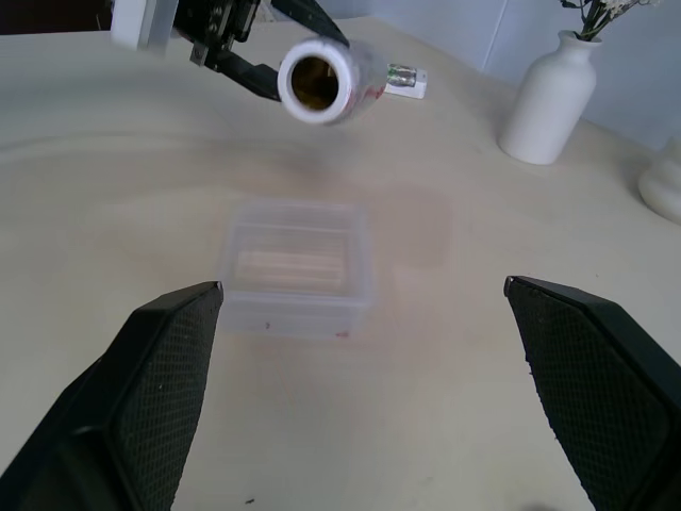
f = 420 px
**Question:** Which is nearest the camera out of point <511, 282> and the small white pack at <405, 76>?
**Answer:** point <511, 282>

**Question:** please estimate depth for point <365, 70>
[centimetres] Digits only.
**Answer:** 26.6

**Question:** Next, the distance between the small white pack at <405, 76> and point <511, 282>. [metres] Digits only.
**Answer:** 0.586

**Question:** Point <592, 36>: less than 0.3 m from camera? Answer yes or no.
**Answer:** No

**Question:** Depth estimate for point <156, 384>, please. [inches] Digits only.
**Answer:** 2.6

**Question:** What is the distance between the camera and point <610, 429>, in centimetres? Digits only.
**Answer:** 6.6

